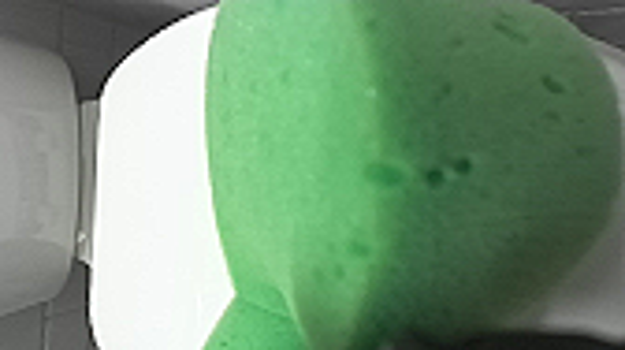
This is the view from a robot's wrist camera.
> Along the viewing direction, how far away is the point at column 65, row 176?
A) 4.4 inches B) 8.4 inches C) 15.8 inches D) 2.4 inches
C
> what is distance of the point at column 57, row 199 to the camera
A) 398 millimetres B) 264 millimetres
A
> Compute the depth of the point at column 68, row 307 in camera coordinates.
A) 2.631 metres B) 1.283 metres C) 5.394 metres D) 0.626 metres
D
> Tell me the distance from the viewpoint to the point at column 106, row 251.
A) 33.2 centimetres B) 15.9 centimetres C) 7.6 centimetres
A
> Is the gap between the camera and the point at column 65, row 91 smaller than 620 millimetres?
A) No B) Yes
B
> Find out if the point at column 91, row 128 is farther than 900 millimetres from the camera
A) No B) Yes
A
